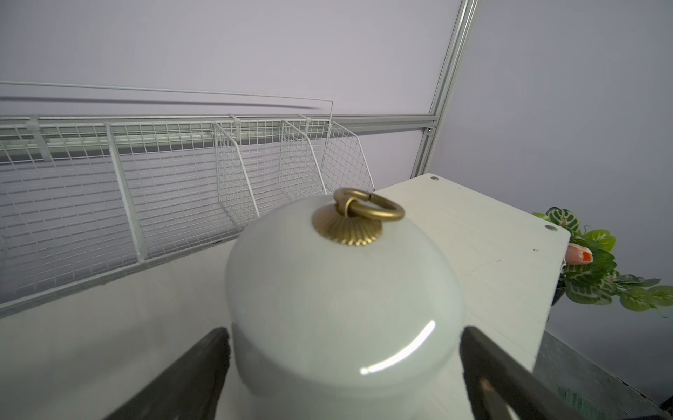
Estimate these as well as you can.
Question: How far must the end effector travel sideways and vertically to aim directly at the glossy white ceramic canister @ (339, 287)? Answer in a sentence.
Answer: For a straight-on approach to the glossy white ceramic canister @ (339, 287), shift the end effector 0 mm left and 45 mm up.

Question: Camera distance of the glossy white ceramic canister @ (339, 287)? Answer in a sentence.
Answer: Measured from the camera, the glossy white ceramic canister @ (339, 287) is 58 mm away.

